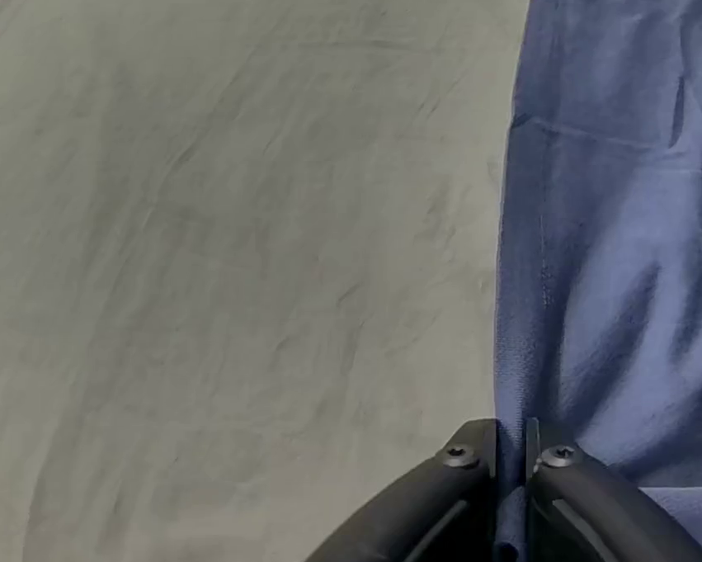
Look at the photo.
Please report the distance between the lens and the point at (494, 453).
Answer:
3.6 in
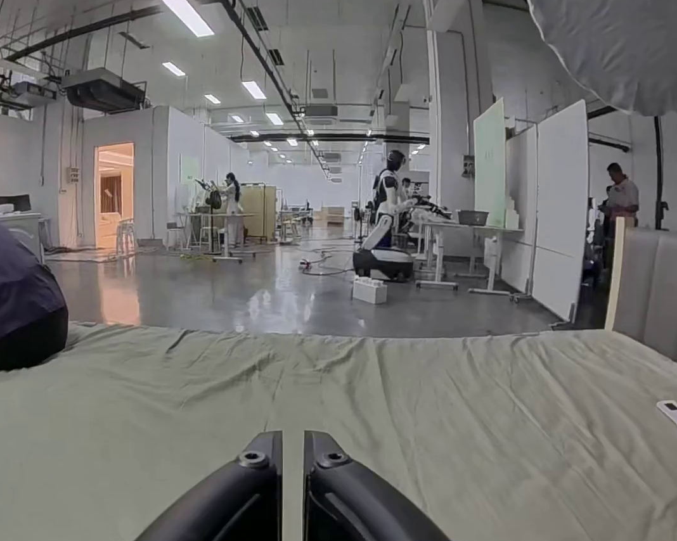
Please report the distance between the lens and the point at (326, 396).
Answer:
25.8 in
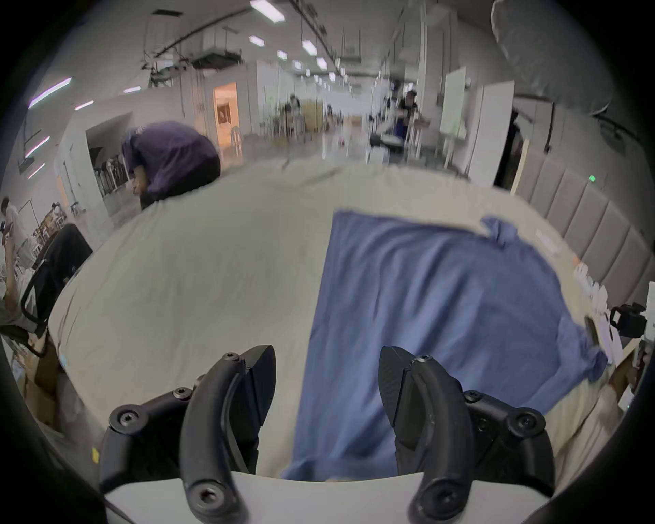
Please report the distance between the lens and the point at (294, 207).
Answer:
18.8 in
